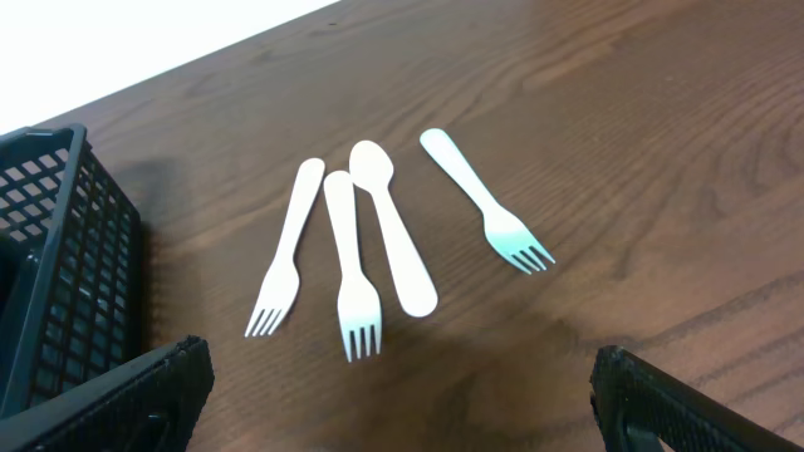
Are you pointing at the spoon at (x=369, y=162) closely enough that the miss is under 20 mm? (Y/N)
N
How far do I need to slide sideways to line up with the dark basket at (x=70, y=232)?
left 183 mm
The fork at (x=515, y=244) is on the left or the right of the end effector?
right
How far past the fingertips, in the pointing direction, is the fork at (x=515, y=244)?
about 156 mm
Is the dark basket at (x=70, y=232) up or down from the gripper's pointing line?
down
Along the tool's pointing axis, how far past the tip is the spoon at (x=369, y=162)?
about 251 mm
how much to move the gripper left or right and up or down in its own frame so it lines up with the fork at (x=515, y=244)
right 73 mm / down 47 mm
